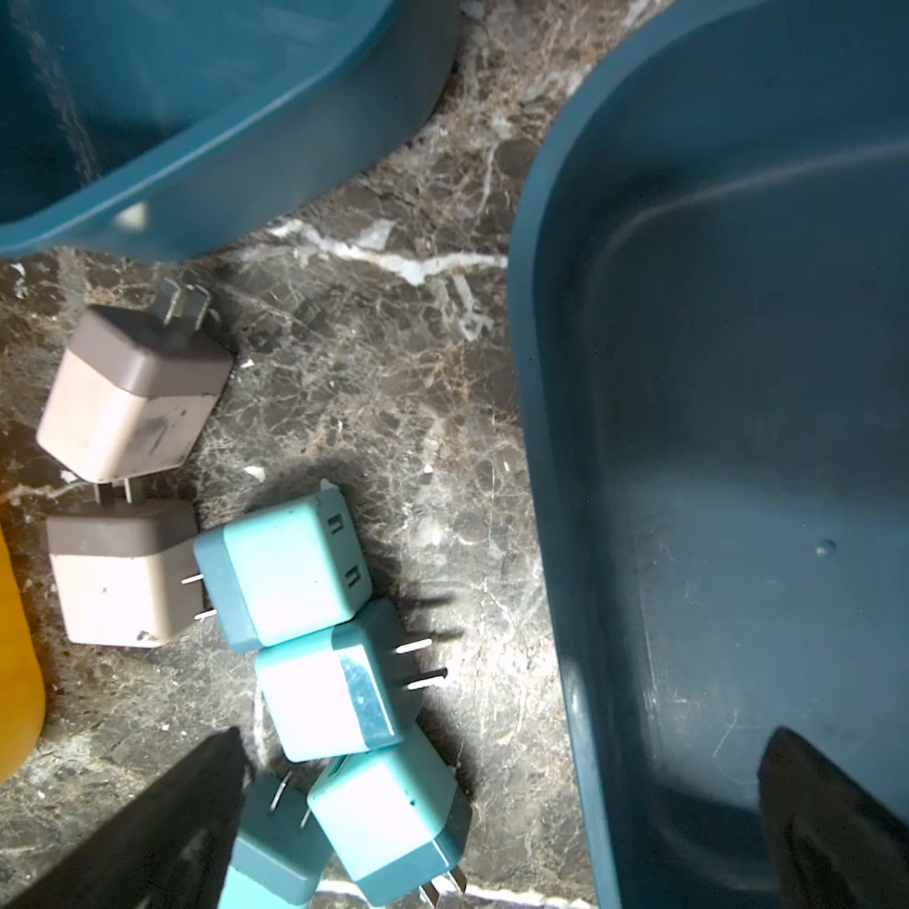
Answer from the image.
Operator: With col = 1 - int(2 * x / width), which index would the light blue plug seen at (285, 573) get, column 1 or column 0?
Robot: Column 1.
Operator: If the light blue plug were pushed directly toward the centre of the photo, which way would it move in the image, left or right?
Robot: Right.
